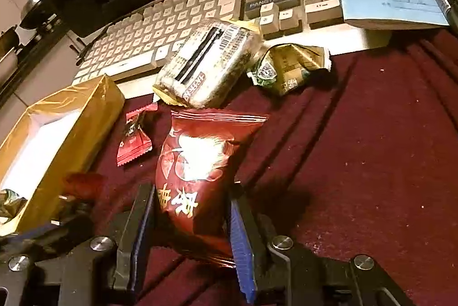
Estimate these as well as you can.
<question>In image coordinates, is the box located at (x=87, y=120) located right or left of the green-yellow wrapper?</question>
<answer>Left.</answer>
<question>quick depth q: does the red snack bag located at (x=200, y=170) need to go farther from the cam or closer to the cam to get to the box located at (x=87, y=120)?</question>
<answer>Farther.</answer>
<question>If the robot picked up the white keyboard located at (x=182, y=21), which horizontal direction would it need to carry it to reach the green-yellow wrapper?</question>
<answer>Right.</answer>
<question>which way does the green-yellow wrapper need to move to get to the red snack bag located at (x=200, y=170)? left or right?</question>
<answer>Left.</answer>
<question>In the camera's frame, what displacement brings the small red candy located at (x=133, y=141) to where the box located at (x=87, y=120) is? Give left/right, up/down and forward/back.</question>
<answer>Left 5.5 cm, up 1.7 cm and forward 3.3 cm.</answer>
